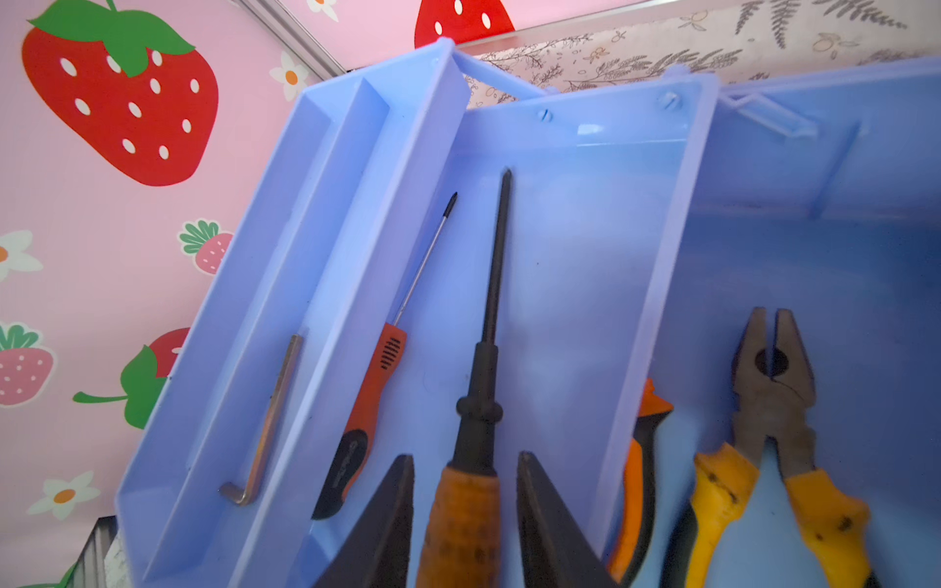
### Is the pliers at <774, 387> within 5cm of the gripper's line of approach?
no

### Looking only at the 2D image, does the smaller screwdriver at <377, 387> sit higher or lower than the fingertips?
higher

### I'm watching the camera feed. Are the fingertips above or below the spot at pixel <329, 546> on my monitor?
above

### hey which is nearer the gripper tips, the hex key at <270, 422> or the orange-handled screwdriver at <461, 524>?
the orange-handled screwdriver

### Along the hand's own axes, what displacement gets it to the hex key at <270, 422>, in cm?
left by 8.3cm, down by 2.6cm and forward by 4.2cm

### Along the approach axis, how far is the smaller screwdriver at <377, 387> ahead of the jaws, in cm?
5.6cm

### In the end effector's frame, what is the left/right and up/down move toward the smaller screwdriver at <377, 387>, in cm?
left by 3.9cm and down by 2.1cm

